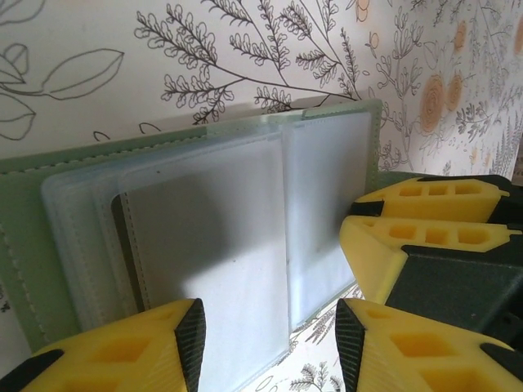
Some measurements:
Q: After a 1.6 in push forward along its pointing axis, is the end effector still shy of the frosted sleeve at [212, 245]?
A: No.
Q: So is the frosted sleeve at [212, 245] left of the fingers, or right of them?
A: Left.
